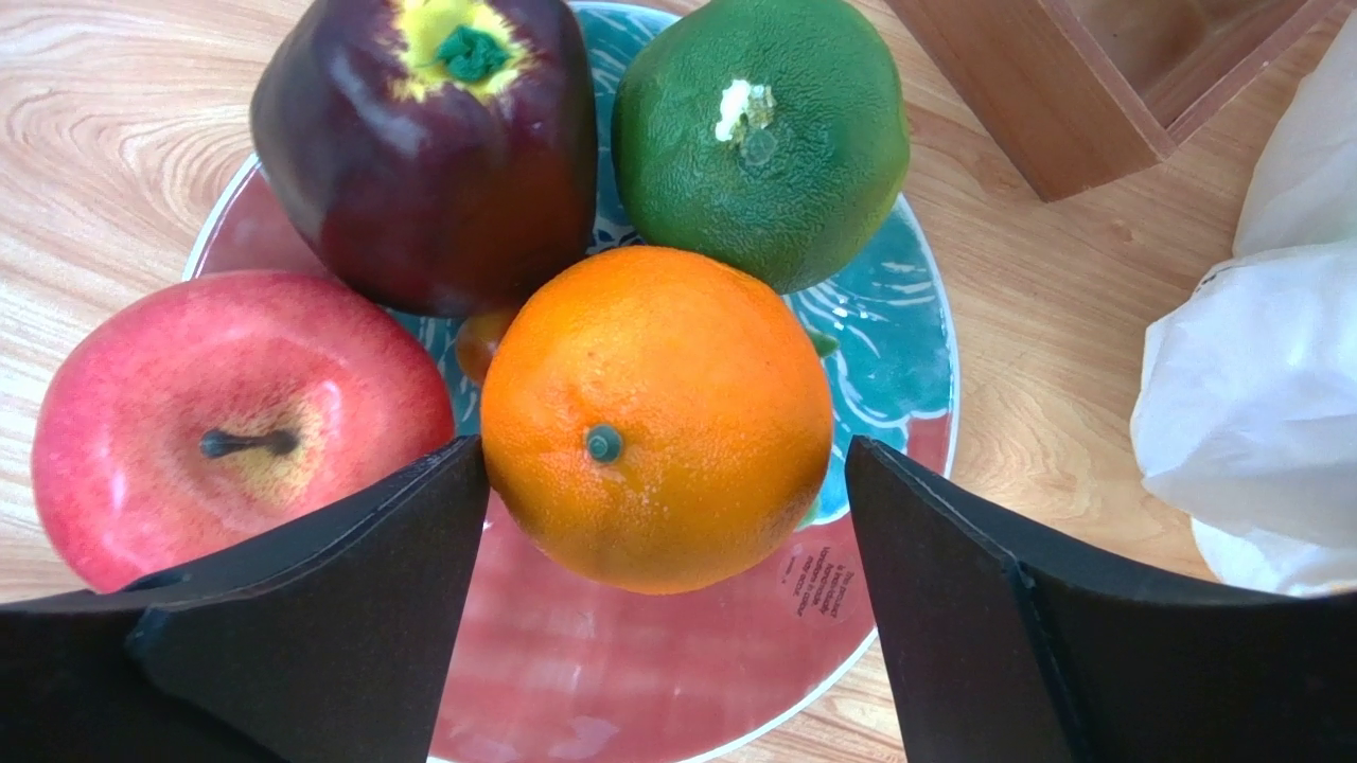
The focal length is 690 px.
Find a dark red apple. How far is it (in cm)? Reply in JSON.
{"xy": [426, 143], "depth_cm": 11.8}
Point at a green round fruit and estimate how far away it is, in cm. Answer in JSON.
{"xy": [762, 137], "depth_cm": 14.8}
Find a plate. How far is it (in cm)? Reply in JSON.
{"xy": [915, 342], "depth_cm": 20.4}
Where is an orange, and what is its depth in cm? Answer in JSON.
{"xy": [657, 418], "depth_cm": 12.0}
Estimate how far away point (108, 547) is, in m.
0.118
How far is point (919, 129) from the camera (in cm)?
23.0
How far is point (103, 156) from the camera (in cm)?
20.0
